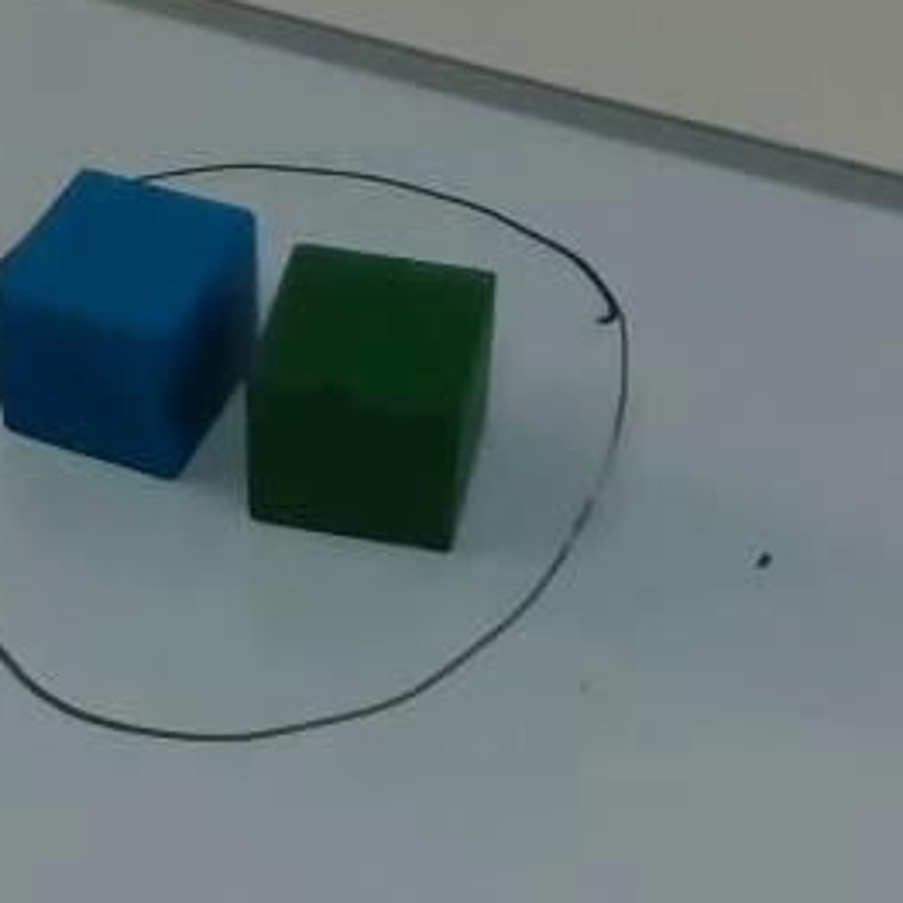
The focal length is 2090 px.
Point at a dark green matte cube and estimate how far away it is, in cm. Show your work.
Location: (375, 358)
Opposite edges: (345, 535), (387, 260)
Size in pixels = √((387 - 345)² + (535 - 260)²) = 278 px
Real size ≈ 6.6 cm
Distance = focal length × real size / size in pixels = 2090 × 6.6 / 278 = 49.6 cm
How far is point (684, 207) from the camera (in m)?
0.59
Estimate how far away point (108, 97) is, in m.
0.63
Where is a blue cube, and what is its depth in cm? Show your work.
Location: (121, 300)
Opposite edges: (82, 450), (159, 186)
Size in pixels = √((159 - 82)² + (450 - 186)²) = 275 px
Real size ≈ 6.8 cm
Distance = focal length × real size / size in pixels = 2090 × 6.8 / 275 = 51.7 cm
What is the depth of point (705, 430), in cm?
52.8
